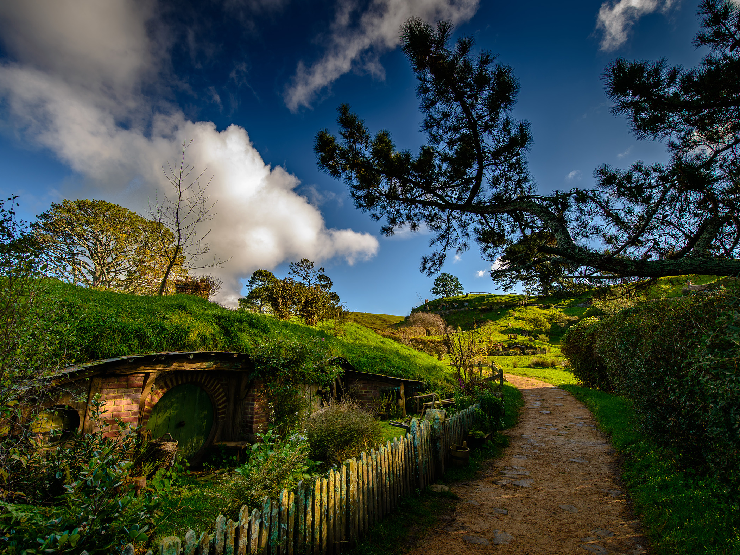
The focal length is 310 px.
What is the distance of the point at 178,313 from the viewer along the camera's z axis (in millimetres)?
8600

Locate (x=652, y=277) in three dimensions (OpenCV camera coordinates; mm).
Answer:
(3536, 6, 4070)

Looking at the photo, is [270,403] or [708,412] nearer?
[708,412]

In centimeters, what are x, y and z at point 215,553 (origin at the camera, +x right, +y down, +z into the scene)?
(-146, 260, 286)

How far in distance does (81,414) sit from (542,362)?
33.8 metres

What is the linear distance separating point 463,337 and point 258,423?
12.7 meters

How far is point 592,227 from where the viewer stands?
4898mm

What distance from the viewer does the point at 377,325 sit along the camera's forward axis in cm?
4896

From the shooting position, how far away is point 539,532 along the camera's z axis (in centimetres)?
456

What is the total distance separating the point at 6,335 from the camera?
3.04 metres

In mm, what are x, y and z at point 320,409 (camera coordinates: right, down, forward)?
(-1572, 4065, 9532)

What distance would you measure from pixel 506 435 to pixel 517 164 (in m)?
8.07

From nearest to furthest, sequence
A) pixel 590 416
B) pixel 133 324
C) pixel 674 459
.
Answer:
pixel 674 459
pixel 133 324
pixel 590 416

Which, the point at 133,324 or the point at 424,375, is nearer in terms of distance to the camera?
the point at 133,324

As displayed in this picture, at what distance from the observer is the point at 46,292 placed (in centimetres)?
440

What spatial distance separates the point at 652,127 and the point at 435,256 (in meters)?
3.70

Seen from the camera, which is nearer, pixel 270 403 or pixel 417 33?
pixel 417 33

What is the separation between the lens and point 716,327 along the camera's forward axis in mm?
3426

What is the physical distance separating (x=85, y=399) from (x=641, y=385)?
8972mm

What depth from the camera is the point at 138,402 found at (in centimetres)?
655

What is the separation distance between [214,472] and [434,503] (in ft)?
16.1

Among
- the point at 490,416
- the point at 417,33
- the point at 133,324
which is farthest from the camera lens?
the point at 490,416

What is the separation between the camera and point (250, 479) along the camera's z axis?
396cm
